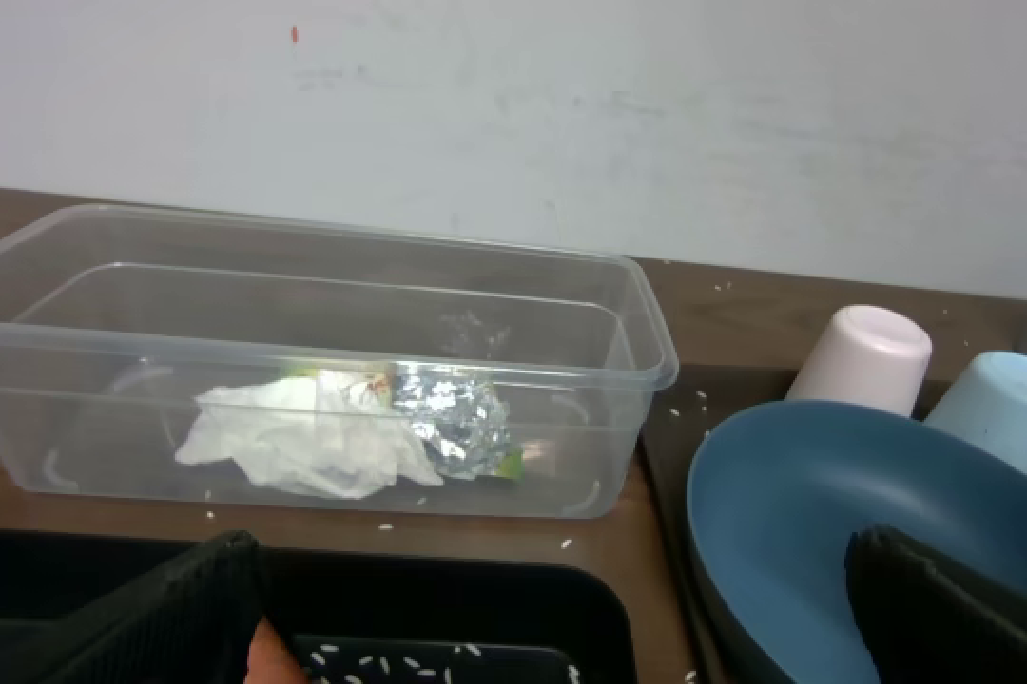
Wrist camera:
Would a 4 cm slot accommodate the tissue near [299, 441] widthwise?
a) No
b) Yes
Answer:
a
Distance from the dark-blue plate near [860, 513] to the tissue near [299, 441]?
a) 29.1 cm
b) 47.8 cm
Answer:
a
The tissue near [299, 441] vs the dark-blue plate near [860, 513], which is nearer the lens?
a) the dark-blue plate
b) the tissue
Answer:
b
